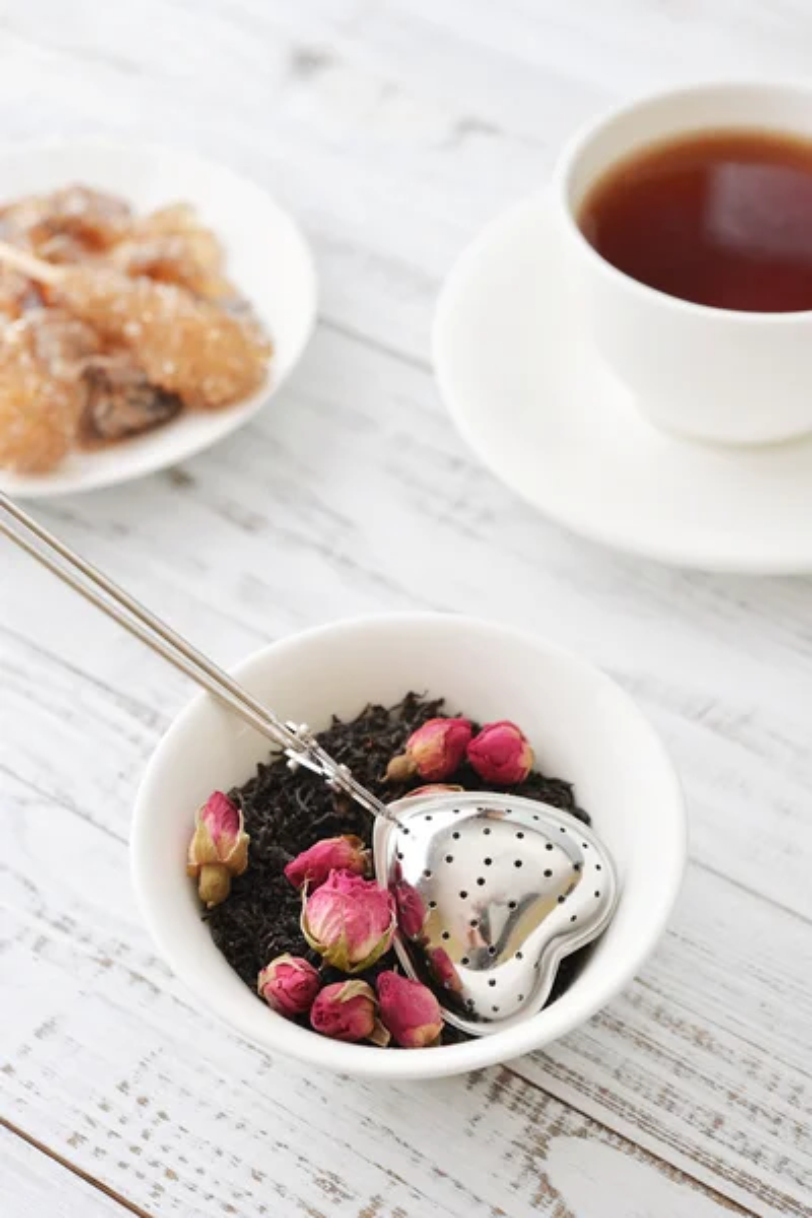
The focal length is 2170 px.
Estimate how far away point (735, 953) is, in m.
0.458
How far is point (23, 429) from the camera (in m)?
0.532
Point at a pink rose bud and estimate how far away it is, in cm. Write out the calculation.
Pixel: (218, 849)
Opposite edges: (210, 908), (222, 792)
Size in the image = √((222 - 210)² + (908 - 792)²) = 117 px
Physical size ≈ 2.3 cm
Distance = focal length × physical size / size in the image = 2170 × 2.3 / 117 = 42.7 cm
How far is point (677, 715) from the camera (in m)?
0.498
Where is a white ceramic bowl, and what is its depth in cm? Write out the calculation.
Pixel: (469, 687)
Opposite edges: (132, 837), (677, 780)
Size in the image = √((677 - 132)² + (837 - 780)²) = 548 px
Physical size ≈ 11.0 cm
Distance = focal length × physical size / size in the image = 2170 × 11.0 / 548 = 43.6 cm
